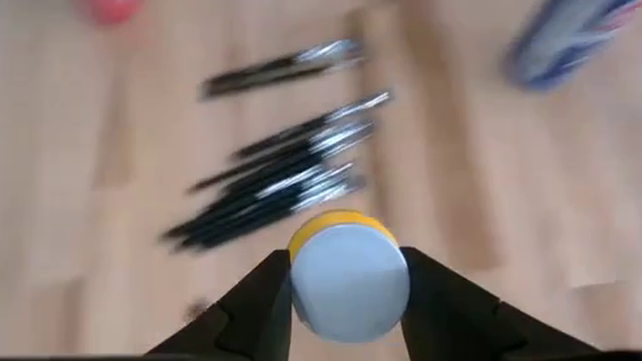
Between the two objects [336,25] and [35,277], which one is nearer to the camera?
[35,277]

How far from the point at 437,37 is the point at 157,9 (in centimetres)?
24.8

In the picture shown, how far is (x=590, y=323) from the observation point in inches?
11.56

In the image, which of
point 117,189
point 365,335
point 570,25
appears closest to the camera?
point 365,335

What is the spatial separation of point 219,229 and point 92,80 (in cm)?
17.8

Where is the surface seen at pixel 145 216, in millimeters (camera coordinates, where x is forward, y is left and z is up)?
(323, 136, -28)

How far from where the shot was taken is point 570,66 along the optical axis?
30.8cm

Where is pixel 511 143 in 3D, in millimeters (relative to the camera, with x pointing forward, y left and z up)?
(335, -149, 29)

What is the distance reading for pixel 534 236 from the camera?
31.3 centimetres

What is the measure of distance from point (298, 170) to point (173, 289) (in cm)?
12.8

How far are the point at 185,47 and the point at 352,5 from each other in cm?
15.0

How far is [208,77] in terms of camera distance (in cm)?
35.8

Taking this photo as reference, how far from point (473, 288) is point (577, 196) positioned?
0.291m

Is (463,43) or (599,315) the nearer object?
(599,315)

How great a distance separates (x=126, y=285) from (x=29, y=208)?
105 millimetres

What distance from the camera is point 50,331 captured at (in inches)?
11.77

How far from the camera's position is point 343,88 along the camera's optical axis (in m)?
0.352

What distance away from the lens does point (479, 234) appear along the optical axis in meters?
0.314

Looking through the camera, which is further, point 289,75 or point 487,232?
point 289,75

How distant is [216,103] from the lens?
0.350m

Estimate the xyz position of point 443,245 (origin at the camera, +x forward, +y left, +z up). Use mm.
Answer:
(312, -90, -48)

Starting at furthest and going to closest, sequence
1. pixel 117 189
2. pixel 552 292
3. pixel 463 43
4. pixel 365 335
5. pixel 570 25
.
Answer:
pixel 463 43 > pixel 117 189 > pixel 552 292 > pixel 570 25 > pixel 365 335

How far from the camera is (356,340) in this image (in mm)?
89
